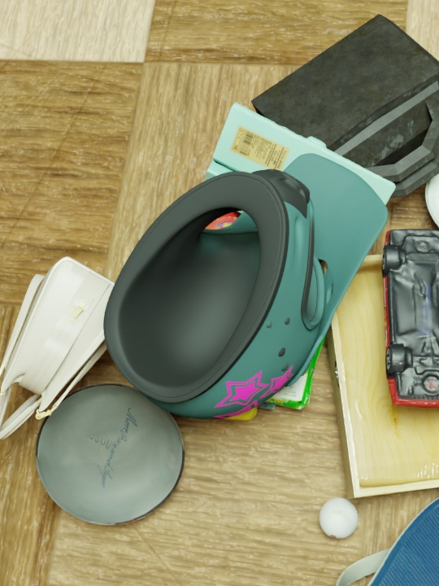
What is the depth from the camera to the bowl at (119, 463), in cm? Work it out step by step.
Opposite edges: (35, 454), (184, 454)
Real size parallel to the image plane ≈ 15.8 cm
Size in pixels = 184 - 35 = 149 px
Focal length ≈ 750 px
Distance = focal length · real size / size in pixels = 750 · 15.8 / 149 = 79.5 cm
